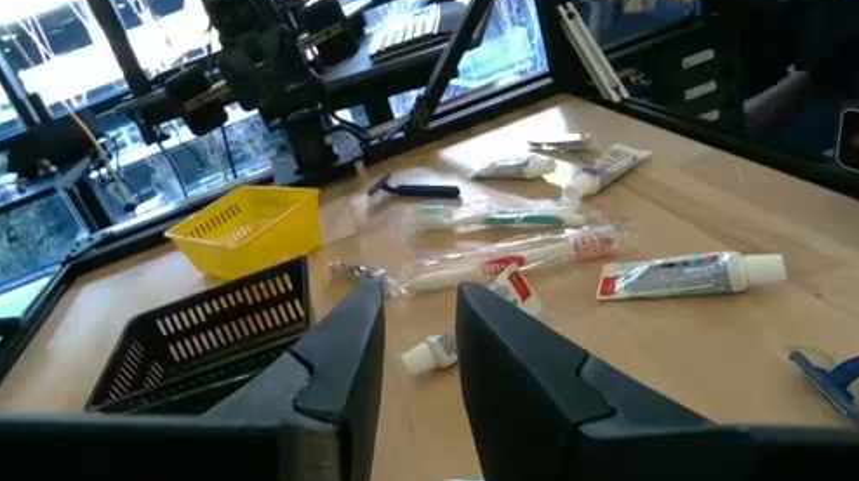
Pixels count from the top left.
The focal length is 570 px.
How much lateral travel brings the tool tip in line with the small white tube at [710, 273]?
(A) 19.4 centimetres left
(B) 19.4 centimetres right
(B)
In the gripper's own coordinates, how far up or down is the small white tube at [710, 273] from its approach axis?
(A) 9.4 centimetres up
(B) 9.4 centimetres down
(B)
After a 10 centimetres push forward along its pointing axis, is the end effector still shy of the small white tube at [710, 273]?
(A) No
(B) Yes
(B)
